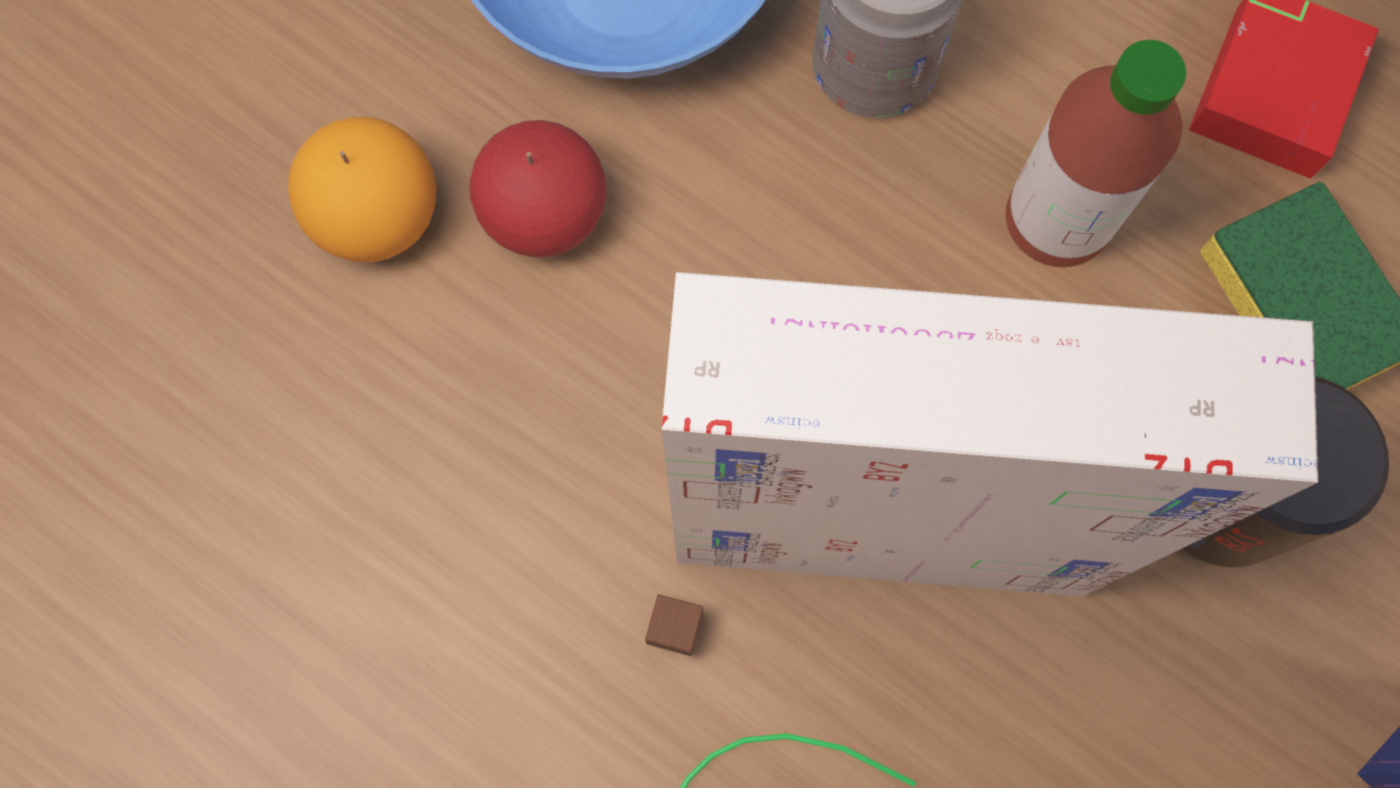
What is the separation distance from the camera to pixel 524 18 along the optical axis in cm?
79.5

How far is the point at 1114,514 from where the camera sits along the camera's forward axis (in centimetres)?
52.5

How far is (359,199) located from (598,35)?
7.12 inches

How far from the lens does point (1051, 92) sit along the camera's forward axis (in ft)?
2.64

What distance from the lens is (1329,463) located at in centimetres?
63.6

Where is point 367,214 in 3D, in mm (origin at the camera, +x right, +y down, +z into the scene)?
(-168, -91, 720)

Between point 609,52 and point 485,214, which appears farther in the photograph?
point 609,52

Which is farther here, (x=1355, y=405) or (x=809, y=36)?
(x=809, y=36)

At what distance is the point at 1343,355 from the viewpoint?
0.73 m

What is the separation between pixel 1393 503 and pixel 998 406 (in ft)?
1.30

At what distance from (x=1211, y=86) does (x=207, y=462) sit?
57.9cm

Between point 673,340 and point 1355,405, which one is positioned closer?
point 673,340

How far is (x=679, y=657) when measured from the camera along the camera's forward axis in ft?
2.37

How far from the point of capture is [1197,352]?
46.1cm

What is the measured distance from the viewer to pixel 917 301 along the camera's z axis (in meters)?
0.47

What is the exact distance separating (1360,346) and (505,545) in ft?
1.49

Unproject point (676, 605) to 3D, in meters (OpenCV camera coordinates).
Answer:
(-0.012, 0.105, 0.706)
